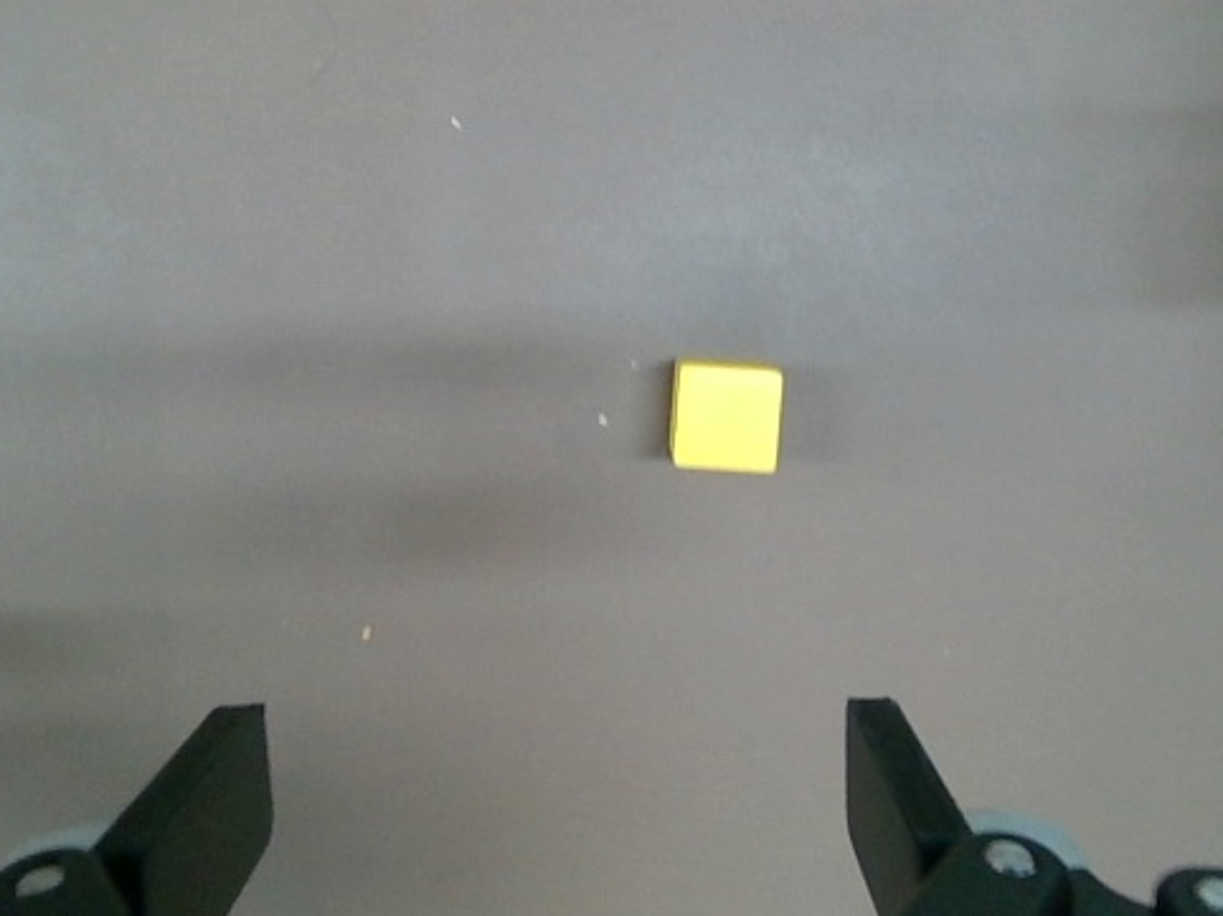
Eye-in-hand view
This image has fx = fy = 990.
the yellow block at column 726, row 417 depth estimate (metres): 0.47
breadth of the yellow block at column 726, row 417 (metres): 0.05
